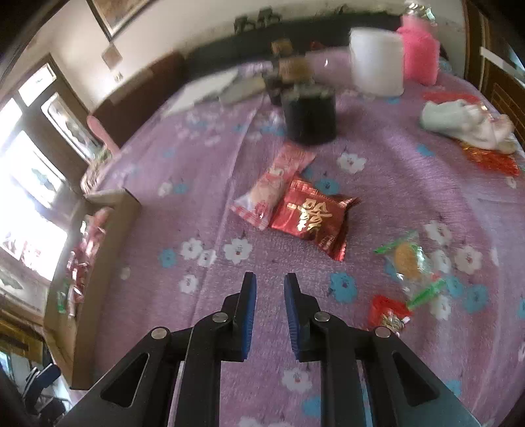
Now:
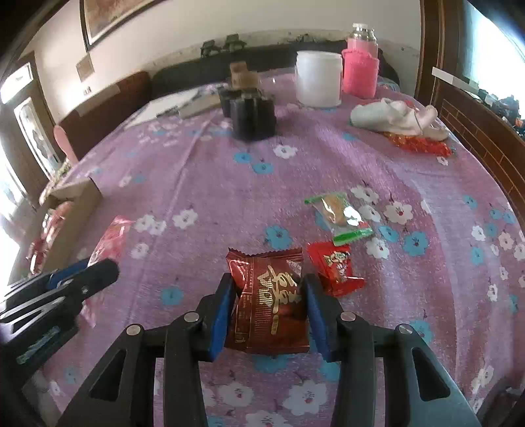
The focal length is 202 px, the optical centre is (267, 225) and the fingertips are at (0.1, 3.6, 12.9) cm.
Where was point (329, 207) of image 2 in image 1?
[403, 261]
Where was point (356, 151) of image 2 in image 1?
[432, 171]
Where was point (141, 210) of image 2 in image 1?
[186, 231]
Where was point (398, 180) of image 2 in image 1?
[474, 219]
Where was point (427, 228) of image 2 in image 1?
[490, 283]
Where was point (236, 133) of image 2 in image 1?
[290, 132]
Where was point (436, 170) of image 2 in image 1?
[506, 196]
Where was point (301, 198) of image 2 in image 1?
[371, 235]
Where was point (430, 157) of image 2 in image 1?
[501, 176]
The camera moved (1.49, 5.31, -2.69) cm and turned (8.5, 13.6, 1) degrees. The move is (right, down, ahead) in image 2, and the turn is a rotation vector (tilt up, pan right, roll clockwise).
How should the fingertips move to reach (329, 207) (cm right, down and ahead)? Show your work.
Match in image 1: (403, 261)
Lens distortion: significant, but it mostly cancels in the depth
Corrected for the turn = (403, 261) rotated by (-8.5, -13.6, -1) degrees = (346, 285)
Disparity in y = 285 - 207 = 78 px
Pixels from centre = 285 - 225 = 60 px
Depth = (focal length * move down - pixels from centre * move ahead) / disparity = (202 * 5.31 - 60 * (-2.69)) / 78 = (1072.62 - (-161.4)) / 78 = 1234.02 / 78 = 15.8 cm
Right of the camera: about 5.1 cm
Down from the camera: about -1.4 cm
From the fingertips = (right, down, depth) - fingertips = (5.1, -1.4, 15.8) - (0.1, 3.6, 12.9) = (5.0, -5.0, 2.9) cm
Between the fingers? no
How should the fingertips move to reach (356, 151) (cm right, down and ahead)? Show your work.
Match in image 1: (432, 171)
Lens distortion: significant, but it mostly cancels in the depth
Corrected for the turn = (432, 171) rotated by (-8.5, -13.6, -1) degrees = (360, 205)
Disparity in y = 205 - 151 = 54 px
Pixels from centre = 205 - 225 = -20 px
Depth = (focal length * move down - pixels from centre * move ahead) / disparity = (202 * 5.31 - (-20) * (-2.69)) / 54 = (1072.62 - 53.8) / 54 = 1018.82 / 54 = 18.9 cm
Right of the camera: about 9.4 cm
Down from the camera: about -7.9 cm
From the fingertips = (right, down, depth) - fingertips = (9.4, -7.9, 18.9) - (0.1, 3.6, 12.9) = (9.3, -11.5, 6.0) cm
Between the fingers? no
